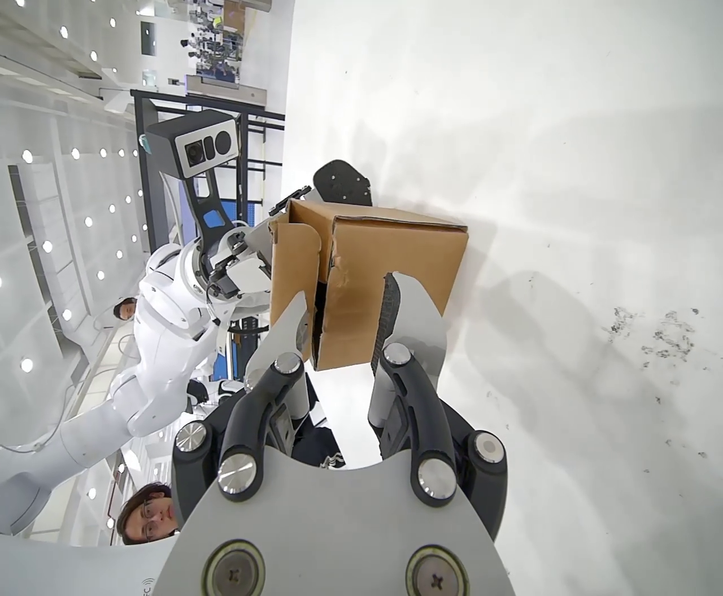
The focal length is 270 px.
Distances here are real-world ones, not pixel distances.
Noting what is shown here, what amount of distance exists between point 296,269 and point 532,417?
12.9 cm

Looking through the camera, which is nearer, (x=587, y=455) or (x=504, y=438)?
(x=587, y=455)

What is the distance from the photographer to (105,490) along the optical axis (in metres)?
3.945

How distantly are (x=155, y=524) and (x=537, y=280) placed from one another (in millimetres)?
1156

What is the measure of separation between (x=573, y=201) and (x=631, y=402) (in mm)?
75

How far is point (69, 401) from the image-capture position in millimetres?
3867

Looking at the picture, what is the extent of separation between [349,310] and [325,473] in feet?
0.266

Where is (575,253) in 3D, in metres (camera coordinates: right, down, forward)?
(0.089, -0.016, 0.101)

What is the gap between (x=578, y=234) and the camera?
99 mm

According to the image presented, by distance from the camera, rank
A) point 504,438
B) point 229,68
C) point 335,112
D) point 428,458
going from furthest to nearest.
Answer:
point 229,68 → point 335,112 → point 504,438 → point 428,458

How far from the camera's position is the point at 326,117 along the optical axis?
32.6 cm

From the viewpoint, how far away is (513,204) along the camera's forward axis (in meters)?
0.123

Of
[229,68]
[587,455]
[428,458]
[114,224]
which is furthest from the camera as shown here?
[114,224]

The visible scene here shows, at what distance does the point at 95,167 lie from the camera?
4361 mm

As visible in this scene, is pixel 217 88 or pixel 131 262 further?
pixel 131 262

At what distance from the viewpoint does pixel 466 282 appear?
153mm

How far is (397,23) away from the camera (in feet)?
0.614

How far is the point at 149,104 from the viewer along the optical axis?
109.7 centimetres

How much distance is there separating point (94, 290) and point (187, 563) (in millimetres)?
6104

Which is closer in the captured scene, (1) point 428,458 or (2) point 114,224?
(1) point 428,458

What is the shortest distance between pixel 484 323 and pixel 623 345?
5.9 cm

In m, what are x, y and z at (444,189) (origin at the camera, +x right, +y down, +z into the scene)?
(0.059, -0.064, 0.163)

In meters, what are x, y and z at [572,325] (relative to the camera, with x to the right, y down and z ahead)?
(0.090, 0.012, 0.103)
